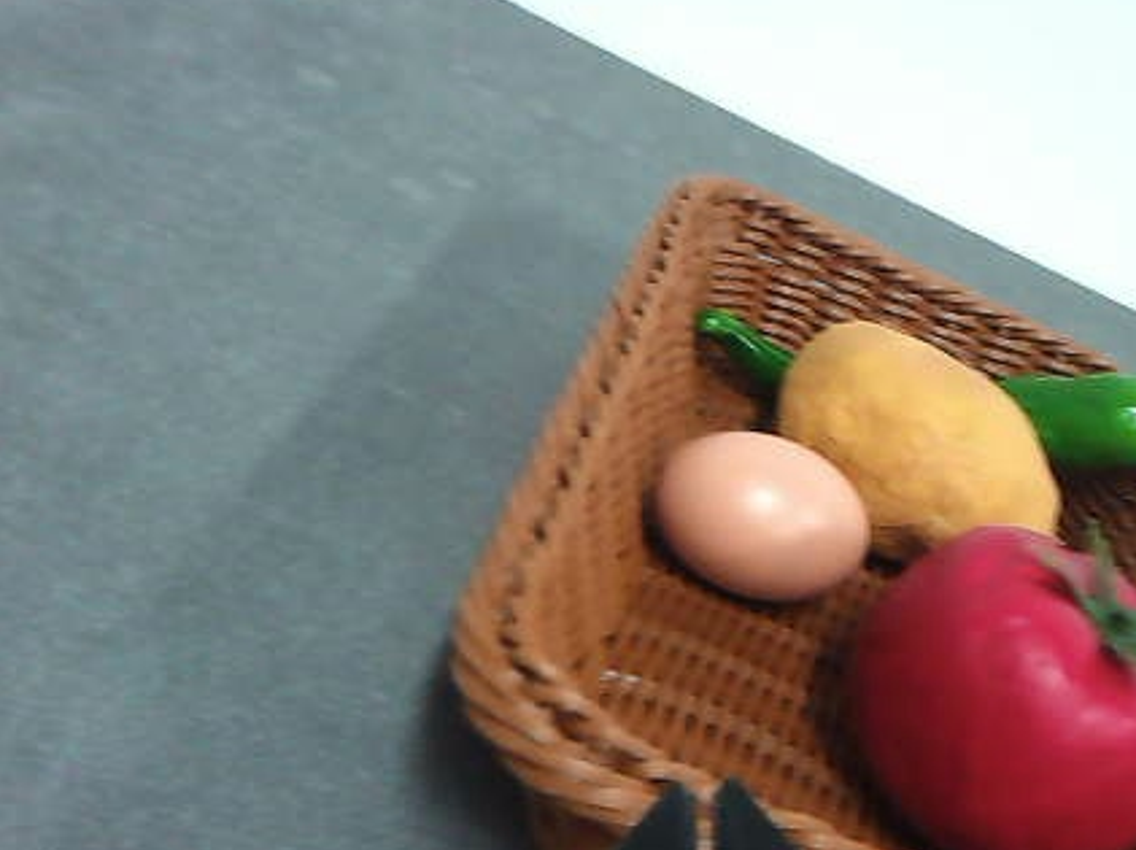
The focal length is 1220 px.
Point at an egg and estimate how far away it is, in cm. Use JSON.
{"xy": [759, 516], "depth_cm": 31.0}
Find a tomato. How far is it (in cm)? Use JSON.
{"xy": [1029, 705], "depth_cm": 25.2}
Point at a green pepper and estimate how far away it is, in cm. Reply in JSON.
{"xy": [1091, 416], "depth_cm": 39.8}
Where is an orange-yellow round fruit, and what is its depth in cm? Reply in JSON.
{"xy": [916, 435], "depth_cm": 34.4}
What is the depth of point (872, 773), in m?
0.288
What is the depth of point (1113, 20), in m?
0.652
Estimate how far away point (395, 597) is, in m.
0.293
